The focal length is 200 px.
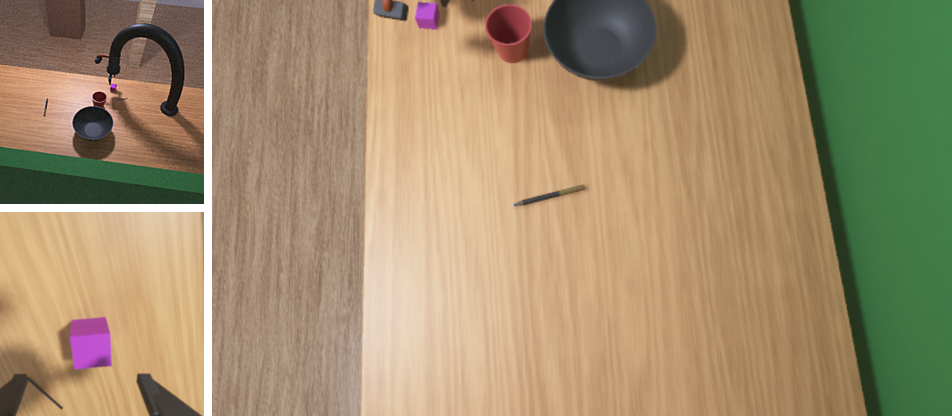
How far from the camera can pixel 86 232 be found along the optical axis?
0.15 metres

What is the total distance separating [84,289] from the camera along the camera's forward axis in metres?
0.17

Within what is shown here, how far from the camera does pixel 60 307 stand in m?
0.17

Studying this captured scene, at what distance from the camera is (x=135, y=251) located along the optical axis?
0.16 m

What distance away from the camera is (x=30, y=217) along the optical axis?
144 millimetres

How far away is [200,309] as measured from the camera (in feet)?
0.62

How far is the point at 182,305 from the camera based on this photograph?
7.29 inches

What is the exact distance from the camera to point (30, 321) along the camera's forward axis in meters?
0.18

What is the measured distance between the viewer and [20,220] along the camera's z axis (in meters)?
0.14
